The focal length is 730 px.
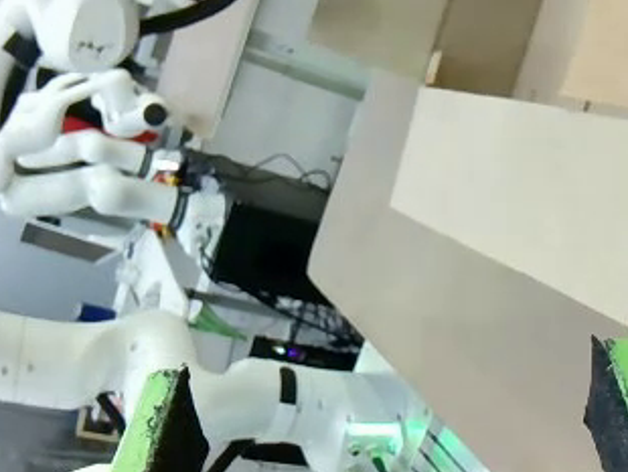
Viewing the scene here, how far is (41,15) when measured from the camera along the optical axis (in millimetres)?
584

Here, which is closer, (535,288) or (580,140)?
(580,140)

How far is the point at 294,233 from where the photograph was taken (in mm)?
2056

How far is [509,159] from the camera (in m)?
0.55

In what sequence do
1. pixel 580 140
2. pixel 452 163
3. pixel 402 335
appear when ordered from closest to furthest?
pixel 580 140, pixel 452 163, pixel 402 335

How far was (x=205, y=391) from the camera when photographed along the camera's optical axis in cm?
89.9

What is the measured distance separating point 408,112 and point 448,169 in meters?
0.33

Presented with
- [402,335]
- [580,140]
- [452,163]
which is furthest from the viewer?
[402,335]

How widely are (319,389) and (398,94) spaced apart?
412 millimetres

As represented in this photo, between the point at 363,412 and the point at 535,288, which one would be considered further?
the point at 363,412

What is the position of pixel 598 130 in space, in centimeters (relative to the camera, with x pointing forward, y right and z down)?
(45.9, 18.7, -6.9)

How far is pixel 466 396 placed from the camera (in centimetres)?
69.9

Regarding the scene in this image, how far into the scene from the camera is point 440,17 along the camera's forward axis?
685 mm

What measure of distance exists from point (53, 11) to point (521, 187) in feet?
1.33

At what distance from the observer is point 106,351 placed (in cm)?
87.9

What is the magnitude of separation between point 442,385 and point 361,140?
42.8 centimetres

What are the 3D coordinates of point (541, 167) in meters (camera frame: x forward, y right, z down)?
(0.508, 0.162, -0.048)

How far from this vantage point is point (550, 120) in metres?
0.51

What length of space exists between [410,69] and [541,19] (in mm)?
155

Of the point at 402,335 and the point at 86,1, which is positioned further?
the point at 402,335

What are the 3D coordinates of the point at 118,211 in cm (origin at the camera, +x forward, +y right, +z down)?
(195.7, -52.9, -6.3)

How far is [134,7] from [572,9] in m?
0.41

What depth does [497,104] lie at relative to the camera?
575mm
